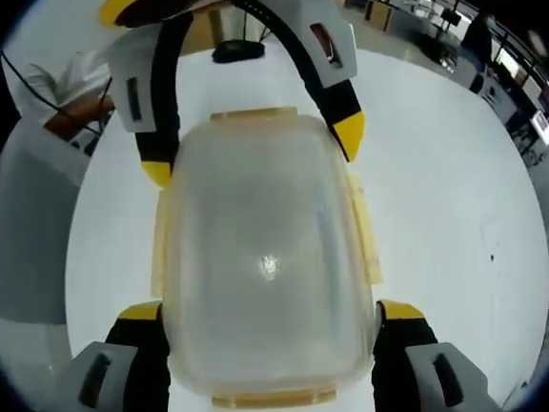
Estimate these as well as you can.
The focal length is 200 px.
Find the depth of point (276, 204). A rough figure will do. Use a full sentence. Measured from the camera, point (276, 204) is 135mm away.
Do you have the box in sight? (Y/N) Y
